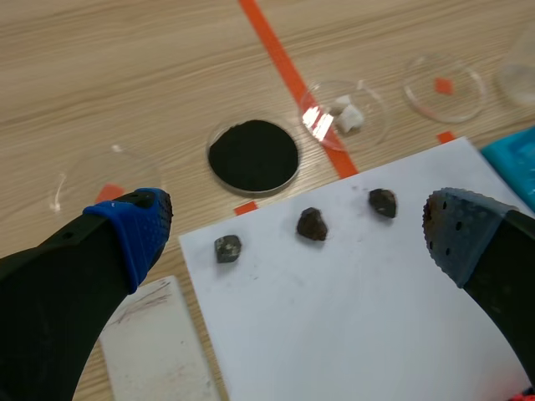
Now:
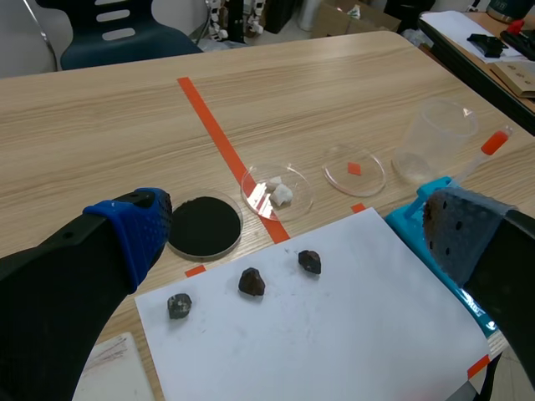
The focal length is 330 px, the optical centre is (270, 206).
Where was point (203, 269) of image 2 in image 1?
[255, 206]
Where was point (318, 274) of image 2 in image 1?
[392, 218]
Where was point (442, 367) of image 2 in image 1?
out of view
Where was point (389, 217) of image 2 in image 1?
[488, 150]
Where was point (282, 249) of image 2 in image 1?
[349, 186]
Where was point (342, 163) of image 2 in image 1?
[428, 78]
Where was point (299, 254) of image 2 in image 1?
[370, 193]
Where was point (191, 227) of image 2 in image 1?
[241, 156]
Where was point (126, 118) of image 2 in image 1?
[163, 23]
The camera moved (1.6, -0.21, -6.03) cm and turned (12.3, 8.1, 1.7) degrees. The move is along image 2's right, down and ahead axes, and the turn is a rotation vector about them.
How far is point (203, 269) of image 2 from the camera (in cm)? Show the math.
Same point in image 1: (255, 206)
Lens distortion: small
Without the rotation = (255, 206) rotated by (-12.3, -8.1, -1.7) degrees = (208, 280)
Parallax in y = 280 - 269 = 11 px
Pixels from centre = 280 - 206 = 74 px
Depth = (focal length × move down - pixels from centre × move ahead) / parallax = (330 × (-0.21) - 74 × (-6.03)) / 11 = (-69.3 - (-446.22)) / 11 = 376.92 / 11 = 34.3 cm
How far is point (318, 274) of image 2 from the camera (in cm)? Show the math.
Same point in image 1: (392, 218)
Lens distortion: small
Without the rotation = (392, 218) rotated by (-12.3, -8.1, -1.7) degrees = (345, 286)
Parallax in x = 345 - 318 = 27 px
Pixels from centre = 345 - 270 = 75 px
Depth = (focal length × move right - pixels from centre × move ahead) / parallax = (330 × 1.6 - 75 × (-6.03)) / 27 = (528 - (-452.25)) / 27 = 980.25 / 27 = 36.3 cm
